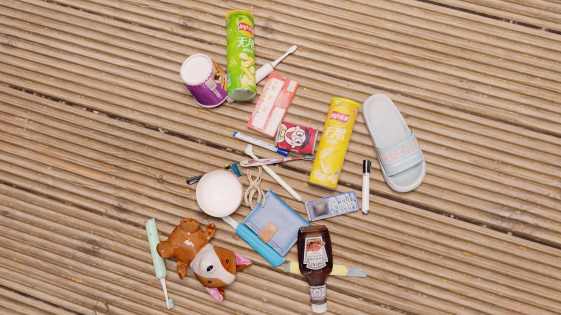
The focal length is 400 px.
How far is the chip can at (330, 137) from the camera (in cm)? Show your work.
Edges: (347, 98), (322, 187)
Real size across the view ≈ 21.9 cm
Size in pixels = √((347 − 322)² + (187 − 98)²) = 92 px
Distance from the camera = focal length × real size ÷ size in pixels = 400 × 21.9 ÷ 92 = 95.2 cm
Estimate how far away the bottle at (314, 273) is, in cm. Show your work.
Edges: (312, 225), (319, 313)
Real size across the view ≈ 20.4 cm
Size in pixels = √((319 − 312)² + (313 − 225)²) = 88 px
Distance from the camera = focal length × real size ÷ size in pixels = 400 × 20.4 ÷ 88 = 92.7 cm
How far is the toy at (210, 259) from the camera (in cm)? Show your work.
Edges: (161, 241), (222, 301)
Real size across the view ≈ 19.9 cm
Size in pixels = √((222 − 161)² + (301 − 241)²) = 86 px
Distance from the camera = focal length × real size ÷ size in pixels = 400 × 19.9 ÷ 86 = 92.6 cm
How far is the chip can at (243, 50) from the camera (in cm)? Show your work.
Edges: (240, 9), (242, 101)
Real size across the view ≈ 22.2 cm
Size in pixels = √((242 − 240)² + (101 − 9)²) = 92 px
Distance from the camera = focal length × real size ÷ size in pixels = 400 × 22.2 ÷ 92 = 96.5 cm
